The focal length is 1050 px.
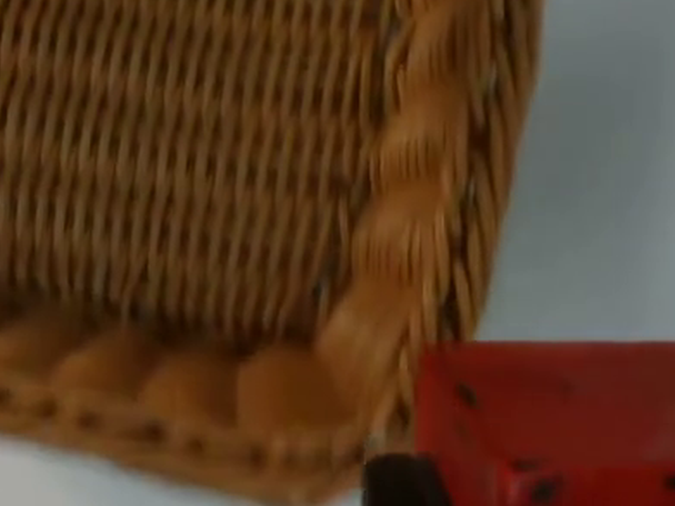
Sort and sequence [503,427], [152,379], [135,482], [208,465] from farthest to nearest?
[135,482] > [152,379] > [208,465] > [503,427]

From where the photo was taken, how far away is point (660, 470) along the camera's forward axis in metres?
0.087

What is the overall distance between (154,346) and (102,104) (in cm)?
7.2

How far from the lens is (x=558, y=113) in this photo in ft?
0.972

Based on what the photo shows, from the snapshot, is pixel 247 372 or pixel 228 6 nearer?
pixel 247 372

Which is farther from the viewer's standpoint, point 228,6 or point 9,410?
point 228,6

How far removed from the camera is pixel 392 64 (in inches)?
11.03

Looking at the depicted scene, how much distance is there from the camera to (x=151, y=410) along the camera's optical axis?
0.216 metres

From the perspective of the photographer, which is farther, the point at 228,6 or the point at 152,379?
the point at 228,6

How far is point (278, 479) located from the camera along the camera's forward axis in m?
0.213

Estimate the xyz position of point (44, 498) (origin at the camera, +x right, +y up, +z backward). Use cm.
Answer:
(-7.9, -6.6, -27.9)

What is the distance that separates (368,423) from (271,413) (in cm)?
2.4

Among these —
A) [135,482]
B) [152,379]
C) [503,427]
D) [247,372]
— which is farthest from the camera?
[135,482]

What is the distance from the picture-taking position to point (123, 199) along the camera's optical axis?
0.923ft

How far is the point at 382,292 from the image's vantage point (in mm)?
249

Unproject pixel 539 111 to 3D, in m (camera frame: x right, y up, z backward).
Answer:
(0.055, 0.039, -0.296)

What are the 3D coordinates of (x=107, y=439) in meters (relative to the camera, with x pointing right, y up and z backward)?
(-0.048, -0.039, -0.216)

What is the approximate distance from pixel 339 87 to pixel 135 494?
123 millimetres

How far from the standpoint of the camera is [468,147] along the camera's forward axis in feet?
0.753

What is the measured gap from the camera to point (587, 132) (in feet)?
0.969

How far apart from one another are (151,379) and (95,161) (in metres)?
0.076

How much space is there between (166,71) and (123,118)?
18 mm

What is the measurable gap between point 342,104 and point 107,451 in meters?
0.118
